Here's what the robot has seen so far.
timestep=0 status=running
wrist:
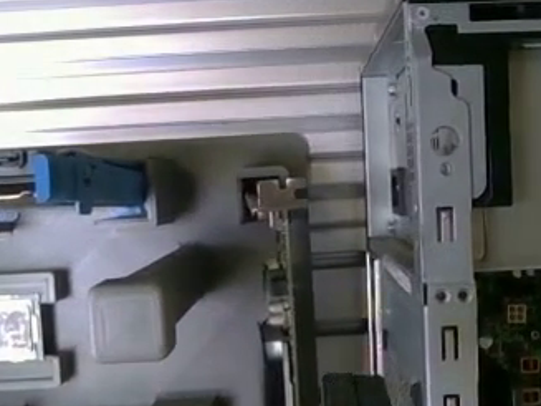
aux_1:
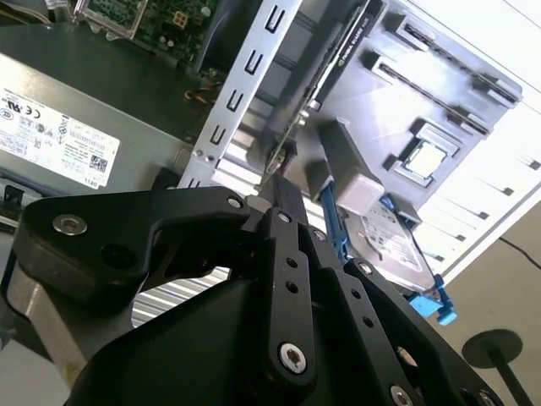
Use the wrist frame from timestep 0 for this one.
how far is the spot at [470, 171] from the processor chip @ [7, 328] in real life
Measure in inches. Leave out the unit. 10.9
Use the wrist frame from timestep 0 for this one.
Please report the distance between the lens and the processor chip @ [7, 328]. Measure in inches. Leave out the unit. 14.6
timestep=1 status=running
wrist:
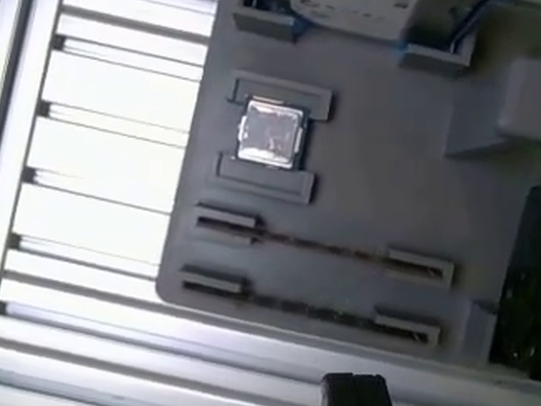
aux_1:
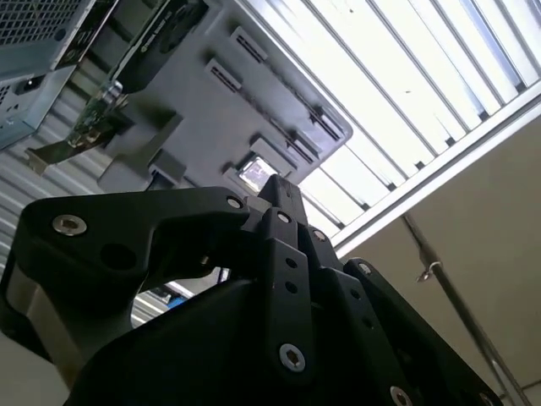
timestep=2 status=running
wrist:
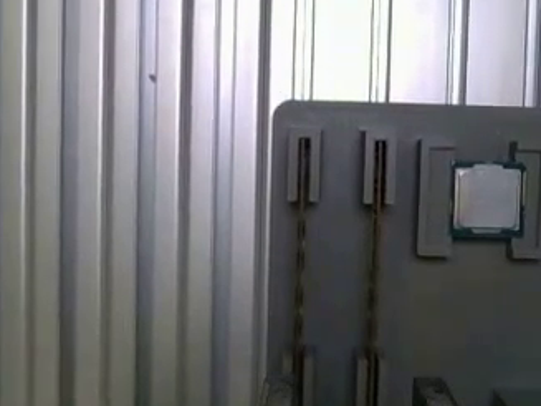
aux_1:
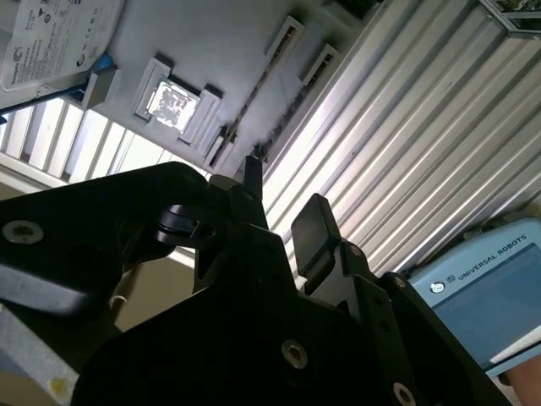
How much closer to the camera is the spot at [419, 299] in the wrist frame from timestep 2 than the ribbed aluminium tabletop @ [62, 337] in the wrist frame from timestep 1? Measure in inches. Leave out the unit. 2.4
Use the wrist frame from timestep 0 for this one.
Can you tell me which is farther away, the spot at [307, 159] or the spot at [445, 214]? spot at [307, 159]
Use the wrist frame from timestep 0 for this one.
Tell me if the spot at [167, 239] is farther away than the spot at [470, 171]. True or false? true
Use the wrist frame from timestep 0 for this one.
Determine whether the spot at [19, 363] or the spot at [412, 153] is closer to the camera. spot at [412, 153]
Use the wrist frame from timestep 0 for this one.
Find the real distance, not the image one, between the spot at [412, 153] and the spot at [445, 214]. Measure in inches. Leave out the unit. 1.0
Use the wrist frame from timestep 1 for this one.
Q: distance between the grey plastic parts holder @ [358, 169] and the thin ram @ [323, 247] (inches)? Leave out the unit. 1.9
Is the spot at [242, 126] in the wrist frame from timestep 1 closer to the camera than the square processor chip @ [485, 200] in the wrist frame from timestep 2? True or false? false
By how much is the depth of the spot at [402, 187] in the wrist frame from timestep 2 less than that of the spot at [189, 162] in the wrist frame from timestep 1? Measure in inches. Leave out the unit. 2.0
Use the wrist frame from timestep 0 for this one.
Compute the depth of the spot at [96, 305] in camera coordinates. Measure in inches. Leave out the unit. 9.5
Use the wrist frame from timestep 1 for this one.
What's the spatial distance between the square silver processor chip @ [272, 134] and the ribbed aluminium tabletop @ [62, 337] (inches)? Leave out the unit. 6.7
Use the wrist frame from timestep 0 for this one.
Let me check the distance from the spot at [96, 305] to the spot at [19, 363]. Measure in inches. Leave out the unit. 6.4
